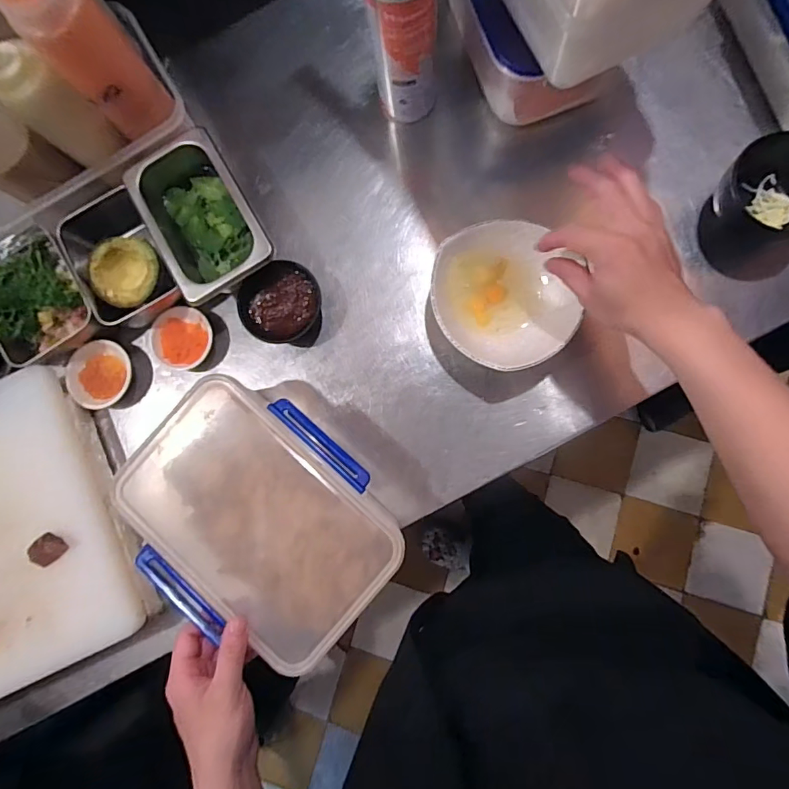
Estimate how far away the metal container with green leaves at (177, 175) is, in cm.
51.8
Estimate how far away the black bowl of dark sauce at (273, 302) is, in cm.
51.4
